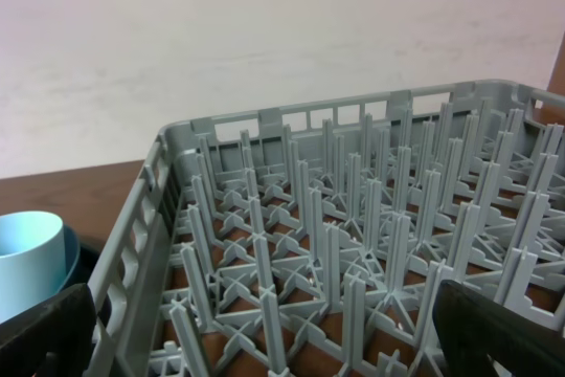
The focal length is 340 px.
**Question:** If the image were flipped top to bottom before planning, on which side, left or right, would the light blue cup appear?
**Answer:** left

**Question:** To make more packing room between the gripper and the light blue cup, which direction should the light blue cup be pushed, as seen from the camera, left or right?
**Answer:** left

